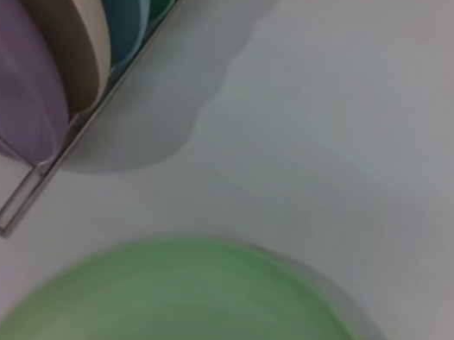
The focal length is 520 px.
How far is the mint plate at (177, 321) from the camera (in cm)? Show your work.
Actual size ≈ 15.6 cm
Opposite edges: (9, 314), (335, 314)
Size in pixels = 335 - 9 = 326 px
Depth = focal length · actual size / size in pixels = 520 · 15.6 / 326 = 24.9 cm
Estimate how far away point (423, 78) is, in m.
0.29
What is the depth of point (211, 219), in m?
0.27
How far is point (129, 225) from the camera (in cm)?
27.4
